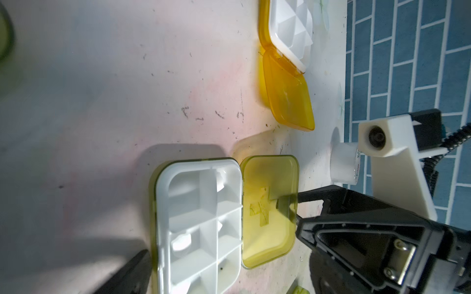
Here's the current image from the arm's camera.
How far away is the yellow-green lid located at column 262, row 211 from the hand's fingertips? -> about 0.059 metres
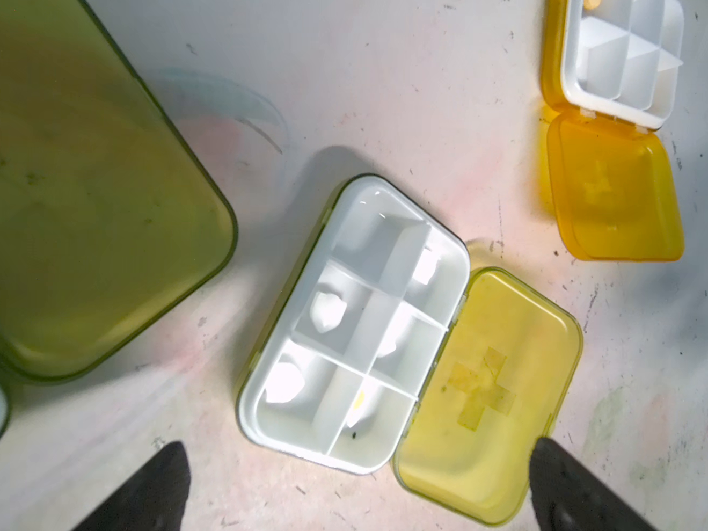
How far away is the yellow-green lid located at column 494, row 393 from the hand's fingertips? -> about 0.111 metres
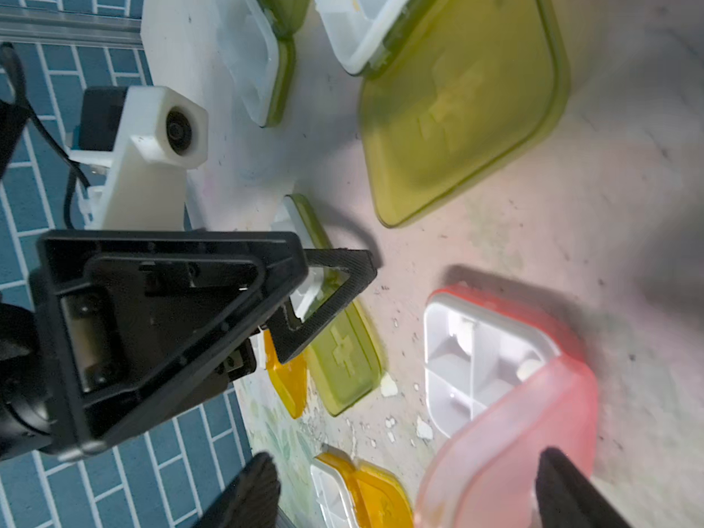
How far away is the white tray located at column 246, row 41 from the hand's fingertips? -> about 0.261 metres
